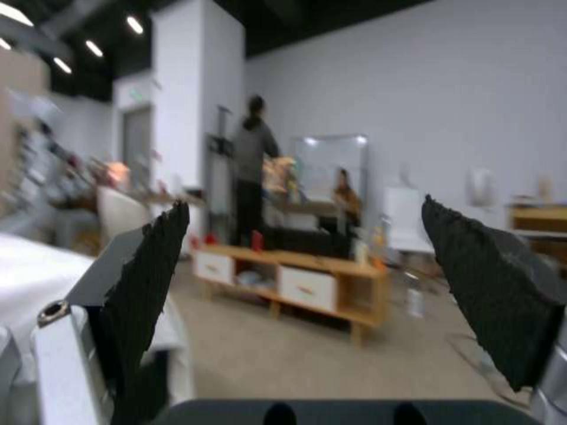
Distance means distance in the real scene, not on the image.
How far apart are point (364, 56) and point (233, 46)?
229.4cm

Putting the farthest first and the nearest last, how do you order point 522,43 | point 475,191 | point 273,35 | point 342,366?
point 273,35 → point 522,43 → point 475,191 → point 342,366

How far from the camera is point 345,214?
3.89 meters

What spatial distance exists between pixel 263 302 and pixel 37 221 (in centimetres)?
183.8

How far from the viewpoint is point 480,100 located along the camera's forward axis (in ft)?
13.31

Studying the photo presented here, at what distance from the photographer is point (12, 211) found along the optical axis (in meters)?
2.11

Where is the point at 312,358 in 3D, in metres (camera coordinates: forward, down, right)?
(1.755, 0.668, 0.163)

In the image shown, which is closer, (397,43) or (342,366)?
(342,366)

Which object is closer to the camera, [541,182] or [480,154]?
[541,182]

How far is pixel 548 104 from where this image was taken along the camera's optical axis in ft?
12.07

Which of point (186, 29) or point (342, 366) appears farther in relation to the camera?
point (186, 29)

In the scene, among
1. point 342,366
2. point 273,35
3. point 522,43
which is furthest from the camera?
point 273,35

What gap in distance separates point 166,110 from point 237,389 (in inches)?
166.35

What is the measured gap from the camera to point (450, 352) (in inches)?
74.49

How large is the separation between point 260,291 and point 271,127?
4012mm

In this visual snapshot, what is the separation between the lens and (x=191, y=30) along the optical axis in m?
4.48

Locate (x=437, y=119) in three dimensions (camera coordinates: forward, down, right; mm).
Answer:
(4344, -1054, 2305)

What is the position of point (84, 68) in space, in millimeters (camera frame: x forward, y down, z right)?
(5942, -2253, -4193)

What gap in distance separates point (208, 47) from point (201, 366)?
13.264ft

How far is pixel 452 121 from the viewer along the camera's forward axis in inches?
167.06

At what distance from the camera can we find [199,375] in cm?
152.4

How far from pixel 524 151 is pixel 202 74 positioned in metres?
4.61

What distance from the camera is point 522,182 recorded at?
12.445 ft
